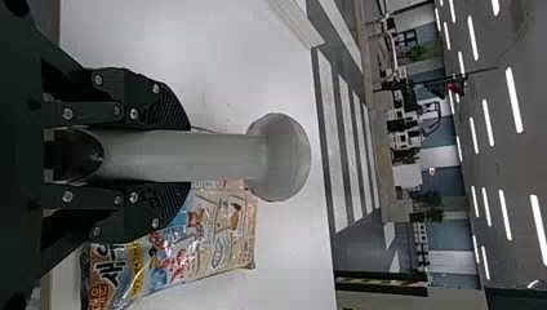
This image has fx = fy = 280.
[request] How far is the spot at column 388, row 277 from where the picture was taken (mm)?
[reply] 2451
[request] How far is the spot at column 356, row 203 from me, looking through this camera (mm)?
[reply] 4273
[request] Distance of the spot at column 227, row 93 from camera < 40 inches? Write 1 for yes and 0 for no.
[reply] 1
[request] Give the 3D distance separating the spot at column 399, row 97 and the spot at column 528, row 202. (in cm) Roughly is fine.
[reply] 440
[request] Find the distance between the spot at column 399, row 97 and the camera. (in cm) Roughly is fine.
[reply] 867
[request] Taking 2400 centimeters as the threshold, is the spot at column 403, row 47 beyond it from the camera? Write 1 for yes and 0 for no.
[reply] 0
